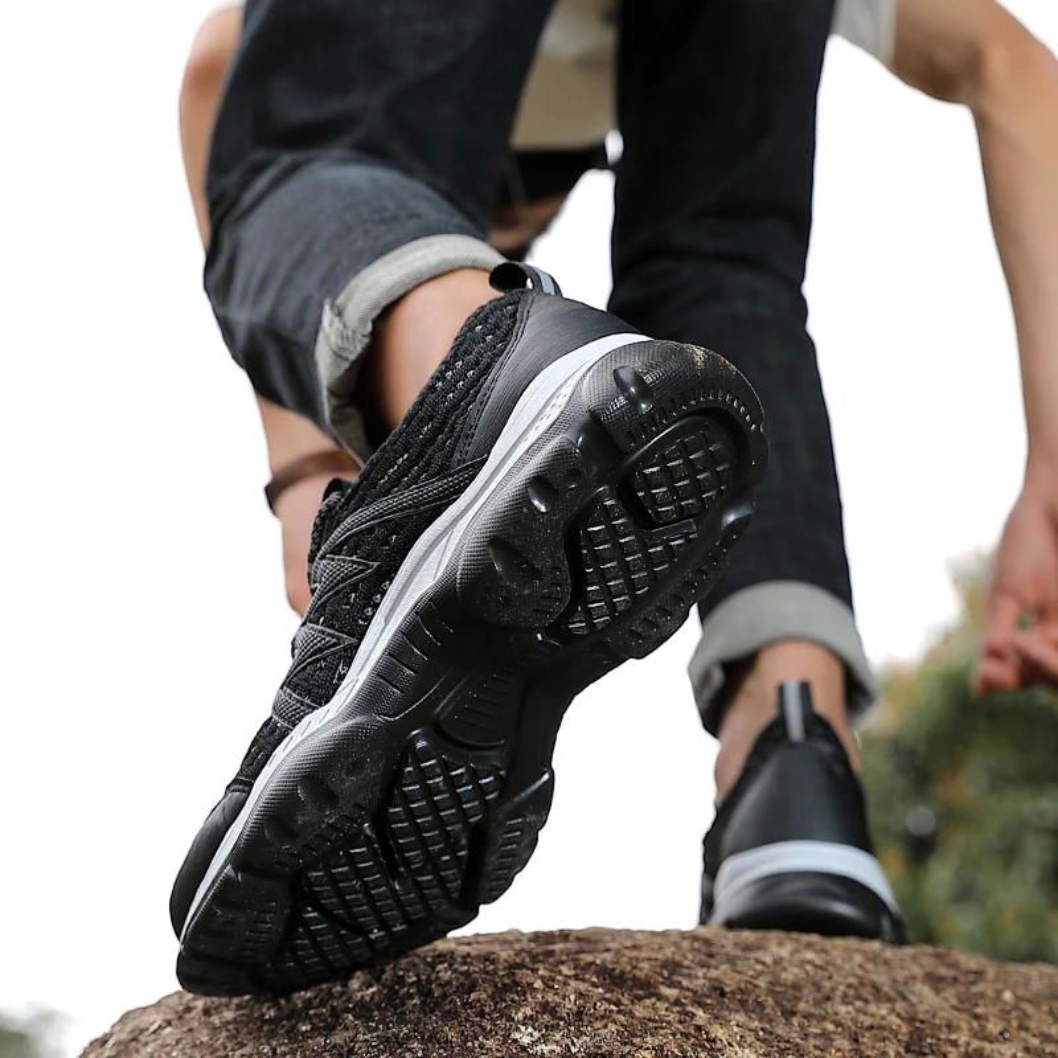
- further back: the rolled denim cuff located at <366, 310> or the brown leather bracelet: The brown leather bracelet.
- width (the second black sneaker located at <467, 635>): 0.115 m.
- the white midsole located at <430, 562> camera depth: 0.735 m.
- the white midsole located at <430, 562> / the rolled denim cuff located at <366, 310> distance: 0.117 m.
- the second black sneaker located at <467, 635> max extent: 0.287 m.
